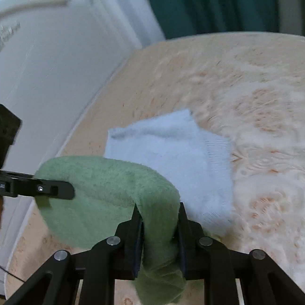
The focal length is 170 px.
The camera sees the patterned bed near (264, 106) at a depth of 14 in.
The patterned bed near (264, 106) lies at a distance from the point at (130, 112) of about 16 in.
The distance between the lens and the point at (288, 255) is 7 in.
